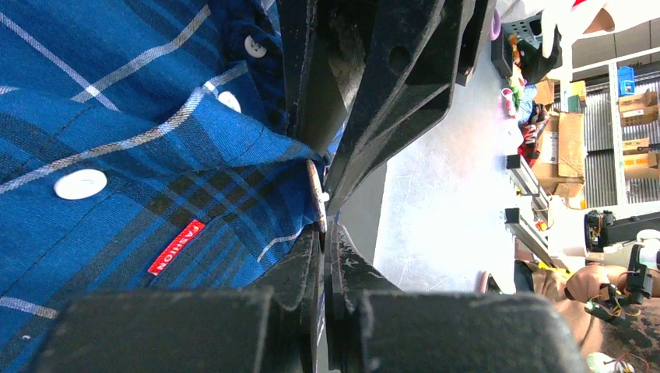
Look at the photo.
How much distance separates the camera from point column 402, row 200?
36.0 centimeters
Tell me the distance from the viewpoint to point column 127, row 18.
12.6 centimeters
Which is at less depth: point column 349, row 33 or point column 445, row 195?
Point column 349, row 33
Let me know the depth of point column 447, row 219.
43.9 centimeters
From this vantage point, how far off is point column 444, row 252?
42.5 centimeters
